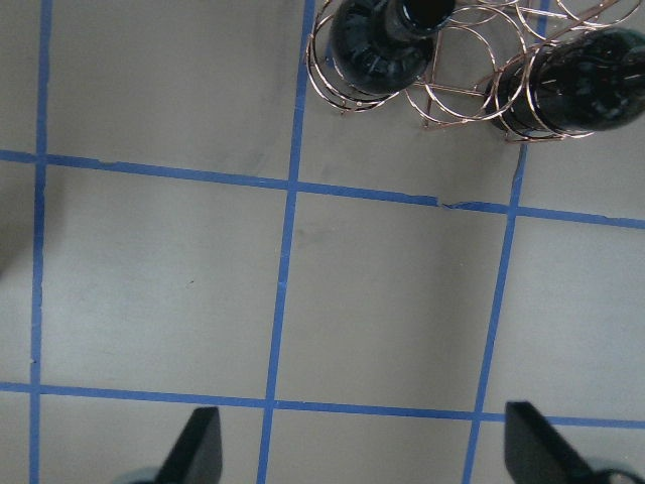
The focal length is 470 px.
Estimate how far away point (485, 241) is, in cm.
50.1
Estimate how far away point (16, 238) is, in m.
0.458
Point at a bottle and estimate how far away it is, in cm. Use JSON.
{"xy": [381, 42], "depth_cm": 27.4}
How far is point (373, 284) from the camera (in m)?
0.498
